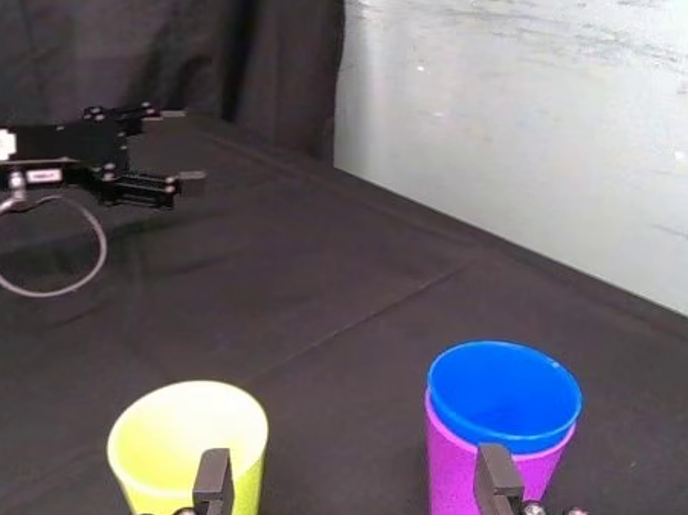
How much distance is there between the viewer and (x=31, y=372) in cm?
39.1

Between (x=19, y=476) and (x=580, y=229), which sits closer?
(x=19, y=476)

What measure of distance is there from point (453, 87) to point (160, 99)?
0.435 meters

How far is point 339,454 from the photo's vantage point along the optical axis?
13.46 inches

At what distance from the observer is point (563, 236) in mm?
832

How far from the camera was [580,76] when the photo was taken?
0.752 meters

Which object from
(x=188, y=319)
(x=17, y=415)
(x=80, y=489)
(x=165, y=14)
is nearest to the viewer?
(x=80, y=489)

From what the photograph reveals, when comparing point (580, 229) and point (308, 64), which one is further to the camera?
point (308, 64)

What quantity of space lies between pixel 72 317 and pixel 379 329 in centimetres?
23.4

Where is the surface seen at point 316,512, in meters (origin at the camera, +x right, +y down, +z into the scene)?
(-0.014, 0.133, 0.306)

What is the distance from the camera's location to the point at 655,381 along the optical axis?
0.409m

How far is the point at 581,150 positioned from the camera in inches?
30.56

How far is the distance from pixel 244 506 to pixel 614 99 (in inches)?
26.51

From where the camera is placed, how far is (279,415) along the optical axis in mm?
367

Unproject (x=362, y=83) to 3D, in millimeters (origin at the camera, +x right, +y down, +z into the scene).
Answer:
(30, -299, 1040)

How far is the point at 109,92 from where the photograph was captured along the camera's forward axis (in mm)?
844

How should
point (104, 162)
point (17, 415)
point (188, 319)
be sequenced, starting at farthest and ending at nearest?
point (188, 319)
point (104, 162)
point (17, 415)

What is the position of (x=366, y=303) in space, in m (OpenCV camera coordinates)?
(0.018, 0.037, 0.480)

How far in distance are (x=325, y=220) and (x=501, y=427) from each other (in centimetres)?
34.6

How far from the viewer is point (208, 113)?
92.5cm

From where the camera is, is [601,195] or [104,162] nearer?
[104,162]

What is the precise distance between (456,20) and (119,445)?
2.596 feet

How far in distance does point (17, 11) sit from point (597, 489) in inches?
32.64
